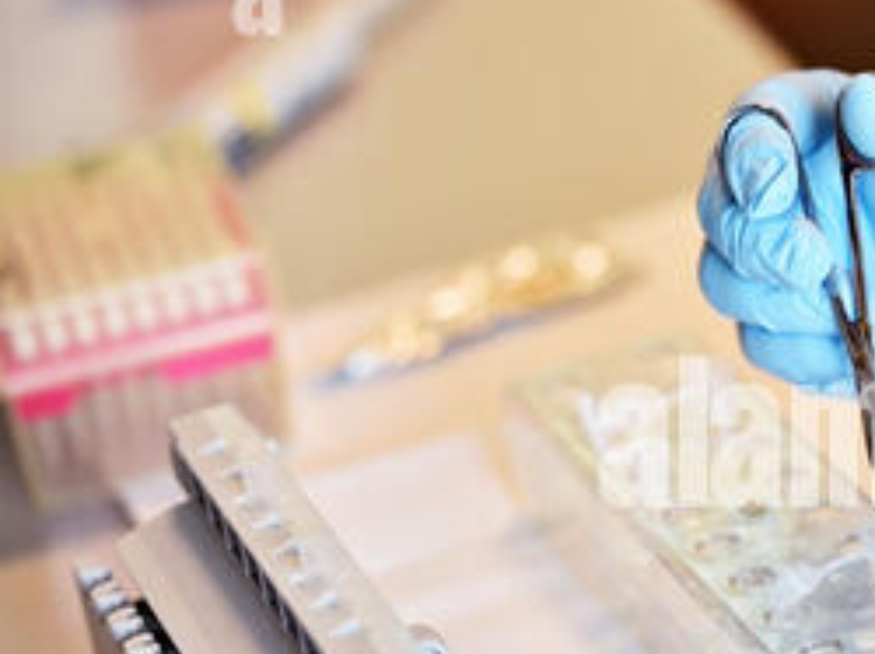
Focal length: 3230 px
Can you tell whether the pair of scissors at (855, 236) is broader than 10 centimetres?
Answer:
nope
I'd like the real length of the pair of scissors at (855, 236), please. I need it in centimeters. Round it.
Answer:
11
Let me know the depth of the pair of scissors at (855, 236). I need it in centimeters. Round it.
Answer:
94
